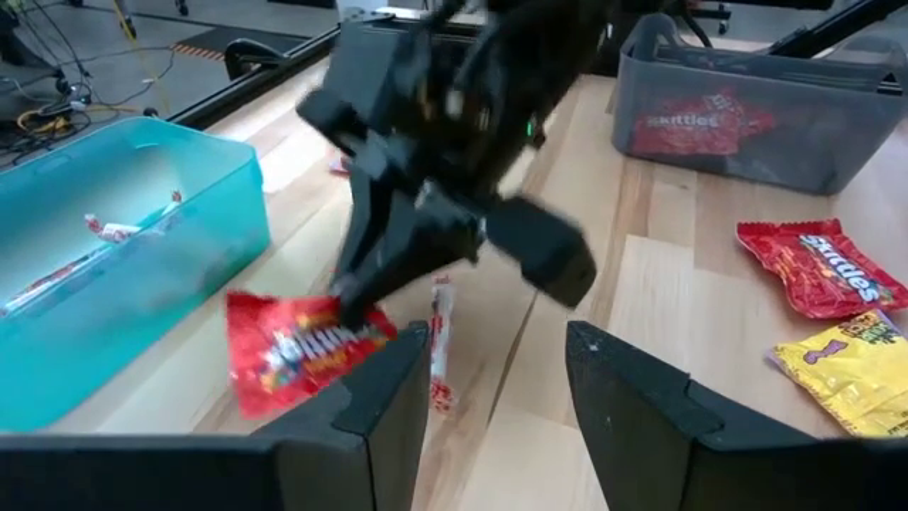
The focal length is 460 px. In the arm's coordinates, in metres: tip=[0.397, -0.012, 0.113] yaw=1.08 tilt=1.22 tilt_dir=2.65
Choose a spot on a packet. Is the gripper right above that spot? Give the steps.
Packet: pixel (307, 348)
Where the gripper would land: below the picture
Offset right in the picture: about -0.081 m
Offset up in the picture: about 0.067 m
Picture right, in the arm's axes = (cos(yaw), sin(yaw)) = (cos(1.08), sin(1.08)) = (0.471, 0.882)
Picture up, in the arm's axes = (-sin(yaw), cos(yaw)) = (-0.882, 0.471)
Move = offset right * picture right + offset up * picture up = -0.081 * (0.471, 0.882) + 0.067 * (-0.882, 0.471) = (-0.097, -0.040) m
New position = tip + move = (0.397, -0.012) + (-0.097, -0.040) = (0.300, -0.052) m
Distance to move = sqrt((-0.097)^2 + (-0.040)^2) = 0.105 m
Lined up (within 0.02 m)? 0.105 >= 0.02, so no
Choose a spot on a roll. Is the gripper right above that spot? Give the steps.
Roll: pixel (441, 342)
Where the gripper would land: below the picture
Offset right in the picture: about -0.018 m
Offset up in the picture: about 0.093 m
Picture right, in the arm's axes = (cos(yaw), sin(yaw)) = (cos(1.08), sin(1.08)) = (0.471, 0.882)
Picture up, in the arm's axes = (-sin(yaw), cos(yaw)) = (-0.882, 0.471)
Move = offset right * picture right + offset up * picture up = -0.018 * (0.471, 0.882) + 0.093 * (-0.882, 0.471) = (-0.091, 0.028) m
New position = tip + move = (0.397, -0.012) + (-0.091, 0.028) = (0.306, 0.016) m
Distance to move = sqrt((-0.091)^2 + 0.028^2) = 0.095 m
Lined up (within 0.02 m)? 0.095 >= 0.02, so no
